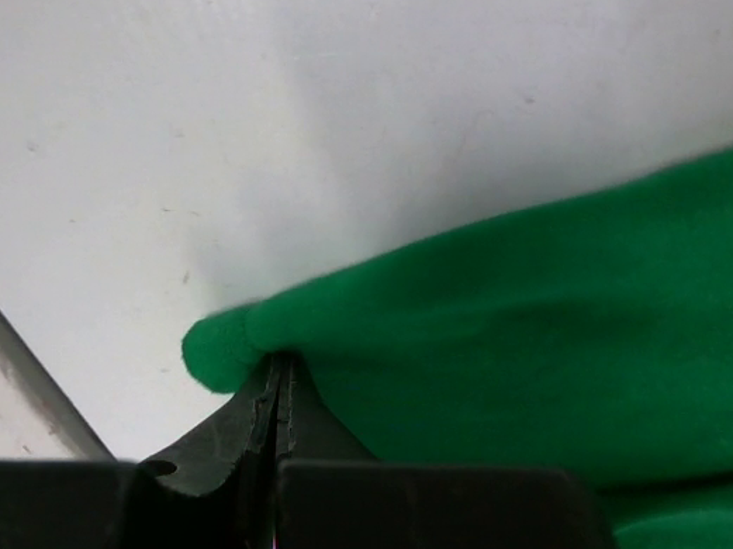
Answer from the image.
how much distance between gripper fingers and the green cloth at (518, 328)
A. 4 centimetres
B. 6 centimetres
B
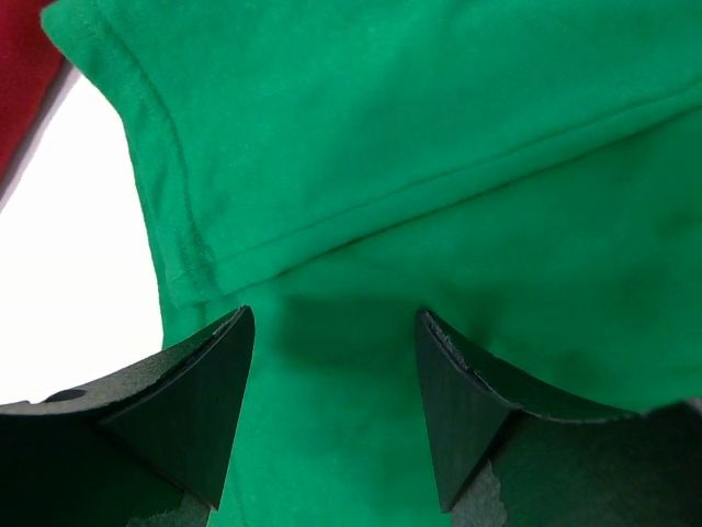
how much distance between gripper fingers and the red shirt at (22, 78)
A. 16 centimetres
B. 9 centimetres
A
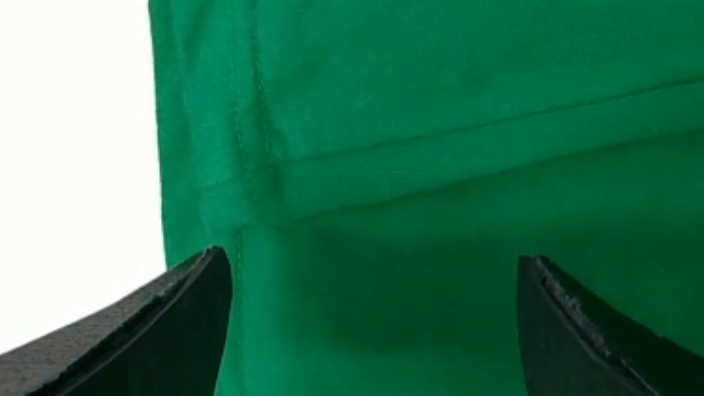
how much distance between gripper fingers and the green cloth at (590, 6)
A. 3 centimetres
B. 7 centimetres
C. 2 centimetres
B
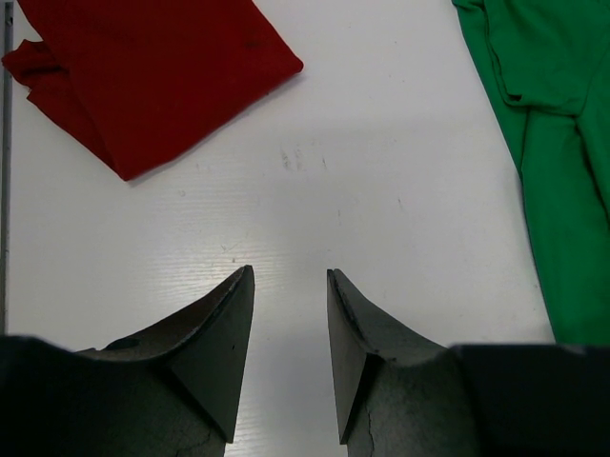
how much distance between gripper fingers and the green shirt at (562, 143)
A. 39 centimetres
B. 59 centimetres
A
